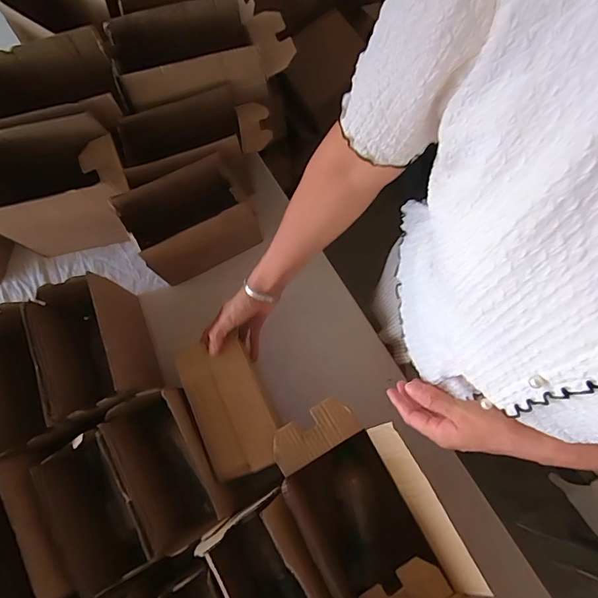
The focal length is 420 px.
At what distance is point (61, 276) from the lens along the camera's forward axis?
2.752 ft

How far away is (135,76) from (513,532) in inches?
63.32

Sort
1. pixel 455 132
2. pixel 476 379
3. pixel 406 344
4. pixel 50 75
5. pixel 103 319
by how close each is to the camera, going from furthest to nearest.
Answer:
pixel 50 75 → pixel 103 319 → pixel 406 344 → pixel 476 379 → pixel 455 132

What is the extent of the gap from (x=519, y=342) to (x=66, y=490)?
63.8cm

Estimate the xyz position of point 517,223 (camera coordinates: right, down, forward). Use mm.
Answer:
(125, -43, 242)

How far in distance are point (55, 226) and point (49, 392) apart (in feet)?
0.92

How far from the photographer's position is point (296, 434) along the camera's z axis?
0.58 meters

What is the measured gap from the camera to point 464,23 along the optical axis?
0.706ft

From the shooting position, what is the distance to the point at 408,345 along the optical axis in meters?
0.55

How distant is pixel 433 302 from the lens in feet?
1.48

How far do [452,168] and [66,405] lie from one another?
59.6 centimetres

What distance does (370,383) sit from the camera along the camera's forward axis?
751 mm

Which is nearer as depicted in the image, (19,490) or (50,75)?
(19,490)

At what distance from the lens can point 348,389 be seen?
2.443ft

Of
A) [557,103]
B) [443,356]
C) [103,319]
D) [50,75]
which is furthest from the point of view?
[50,75]

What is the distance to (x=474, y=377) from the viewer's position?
37.4 cm

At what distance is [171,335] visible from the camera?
78.4 cm

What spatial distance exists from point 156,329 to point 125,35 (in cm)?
51.0

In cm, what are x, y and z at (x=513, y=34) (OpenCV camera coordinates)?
(10.3, -12.7, 20.4)

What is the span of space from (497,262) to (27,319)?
24.93 inches

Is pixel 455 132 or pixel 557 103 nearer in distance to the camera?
pixel 557 103

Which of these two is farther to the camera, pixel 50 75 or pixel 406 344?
pixel 50 75

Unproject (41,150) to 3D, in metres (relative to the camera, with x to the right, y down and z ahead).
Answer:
(-0.414, -0.238, 0.682)
